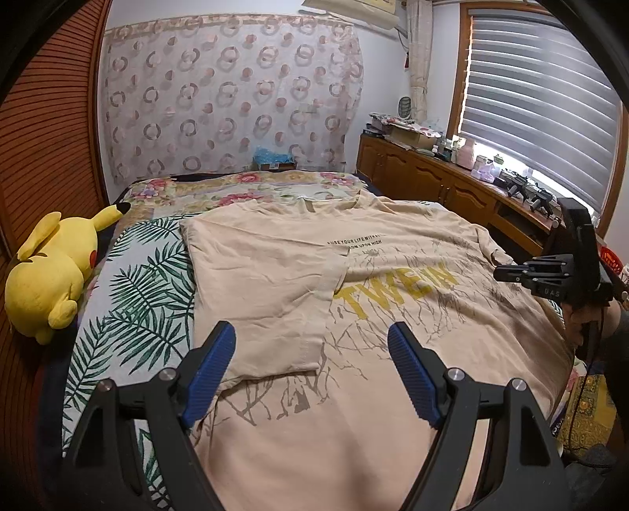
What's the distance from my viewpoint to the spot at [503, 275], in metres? The depth is 0.242 metres.
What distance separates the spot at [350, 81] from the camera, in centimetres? I'd estimate 173.6 centimetres.
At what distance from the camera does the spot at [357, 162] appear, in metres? 2.297 metres, roughly.
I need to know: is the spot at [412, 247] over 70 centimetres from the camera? no
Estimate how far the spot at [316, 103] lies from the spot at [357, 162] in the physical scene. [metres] It comes to 0.751 metres.
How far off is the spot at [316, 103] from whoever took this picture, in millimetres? The spot at [316, 103] sits about 1799 millimetres away.
